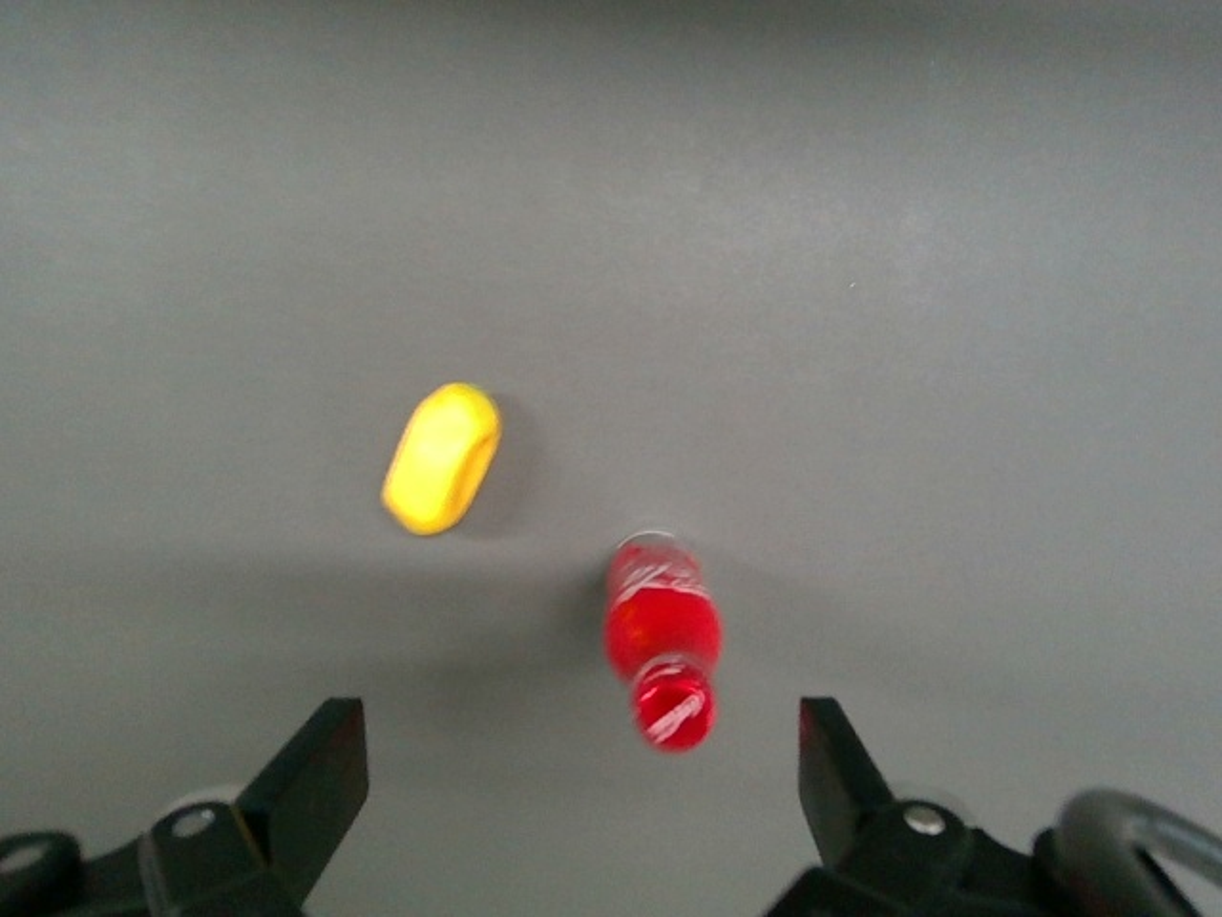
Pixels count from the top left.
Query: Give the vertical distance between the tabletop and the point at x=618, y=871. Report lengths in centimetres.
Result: roughly 0.0 cm
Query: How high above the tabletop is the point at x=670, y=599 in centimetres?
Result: roughly 12.0 cm
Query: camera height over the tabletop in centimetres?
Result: roughly 41.3 cm
